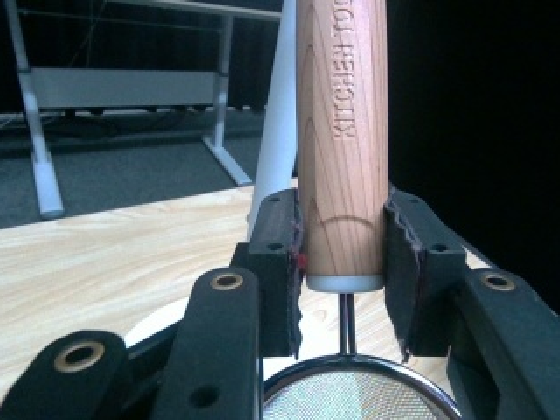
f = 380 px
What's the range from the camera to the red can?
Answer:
This image doesn't seem to have a red can in it.
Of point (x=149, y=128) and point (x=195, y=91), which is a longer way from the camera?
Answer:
Point (x=149, y=128)
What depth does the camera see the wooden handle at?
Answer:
3.8 inches
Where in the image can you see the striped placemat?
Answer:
This photo doesn't show any striped placemat.
